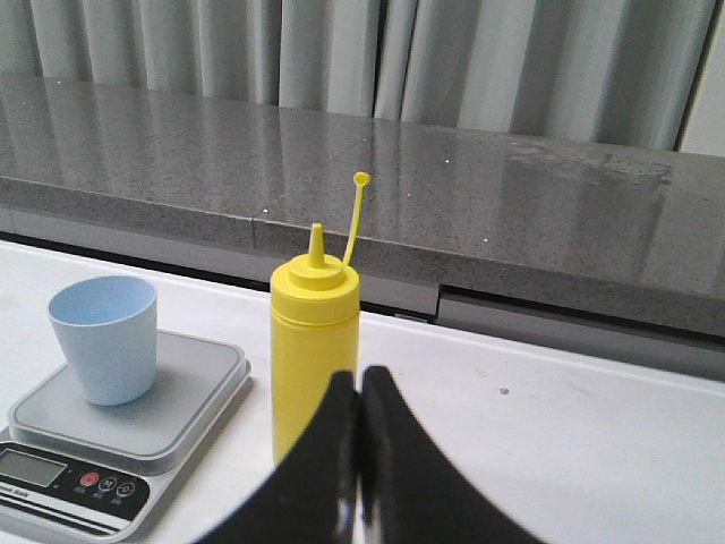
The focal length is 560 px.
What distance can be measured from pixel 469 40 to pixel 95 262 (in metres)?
0.819

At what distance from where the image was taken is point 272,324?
0.377 metres

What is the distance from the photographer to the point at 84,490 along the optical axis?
1.244 ft

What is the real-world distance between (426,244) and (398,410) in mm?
516

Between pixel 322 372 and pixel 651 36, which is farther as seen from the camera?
pixel 651 36

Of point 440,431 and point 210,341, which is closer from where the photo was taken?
point 440,431

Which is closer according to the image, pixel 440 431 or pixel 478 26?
pixel 440 431

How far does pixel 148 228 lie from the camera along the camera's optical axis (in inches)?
27.13

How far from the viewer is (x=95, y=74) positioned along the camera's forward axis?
4.422 ft

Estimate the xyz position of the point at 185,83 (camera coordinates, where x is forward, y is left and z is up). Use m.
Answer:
(1.329, 0.412, 0.416)

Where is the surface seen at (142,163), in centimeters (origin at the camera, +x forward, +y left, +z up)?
(80.7, 31.2, 13.7)

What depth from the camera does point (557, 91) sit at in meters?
1.113

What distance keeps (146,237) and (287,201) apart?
0.604ft

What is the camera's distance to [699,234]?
0.675m

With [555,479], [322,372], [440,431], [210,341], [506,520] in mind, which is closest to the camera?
[506,520]

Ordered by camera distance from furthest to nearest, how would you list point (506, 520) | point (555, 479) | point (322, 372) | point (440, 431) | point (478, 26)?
1. point (478, 26)
2. point (440, 431)
3. point (555, 479)
4. point (322, 372)
5. point (506, 520)

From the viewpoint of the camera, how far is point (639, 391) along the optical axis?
54.6 centimetres

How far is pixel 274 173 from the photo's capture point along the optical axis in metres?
0.797

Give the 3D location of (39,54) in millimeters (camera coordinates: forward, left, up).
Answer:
(1405, 799, 509)

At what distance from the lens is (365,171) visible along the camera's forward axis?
2.728 ft

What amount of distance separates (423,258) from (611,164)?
0.515m

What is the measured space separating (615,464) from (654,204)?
43.2 centimetres

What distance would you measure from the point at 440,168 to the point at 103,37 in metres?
0.931
